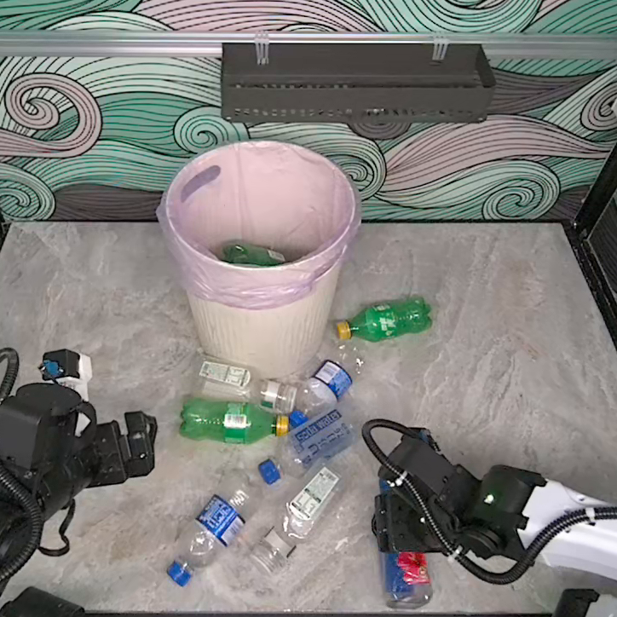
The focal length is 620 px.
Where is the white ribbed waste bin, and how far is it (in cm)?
(279, 338), 91.5 cm
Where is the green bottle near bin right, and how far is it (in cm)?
(409, 316), 103.3 cm
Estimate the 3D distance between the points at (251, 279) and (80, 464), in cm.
30.4
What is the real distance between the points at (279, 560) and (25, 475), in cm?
40.9
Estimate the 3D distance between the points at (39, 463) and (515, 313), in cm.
86.6
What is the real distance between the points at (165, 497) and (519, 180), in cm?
87.4
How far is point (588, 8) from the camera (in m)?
0.940
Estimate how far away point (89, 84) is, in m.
1.046
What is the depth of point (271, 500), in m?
0.877
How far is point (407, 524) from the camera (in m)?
0.746
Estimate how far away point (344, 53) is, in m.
0.957
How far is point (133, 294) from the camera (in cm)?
112.6
